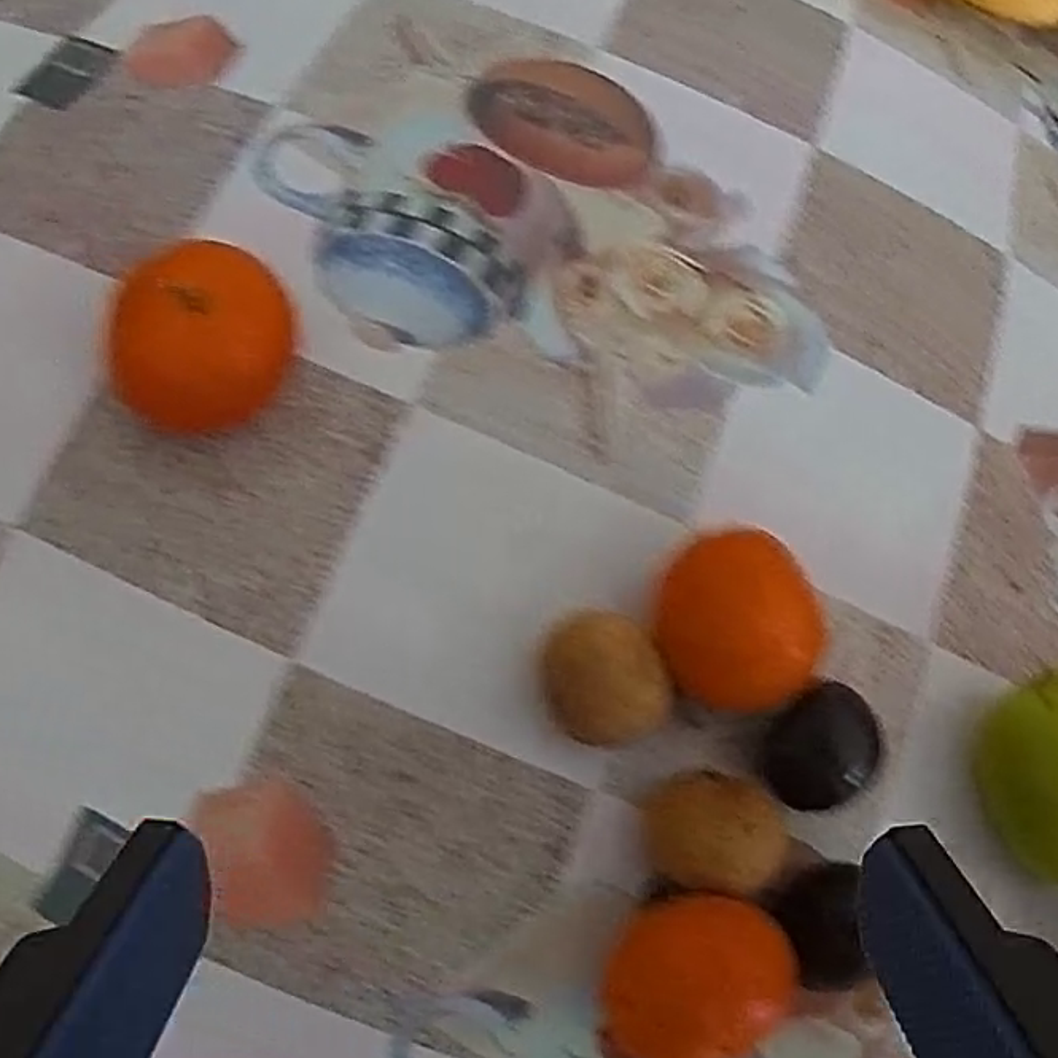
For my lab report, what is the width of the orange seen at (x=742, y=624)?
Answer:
3.1 centimeters
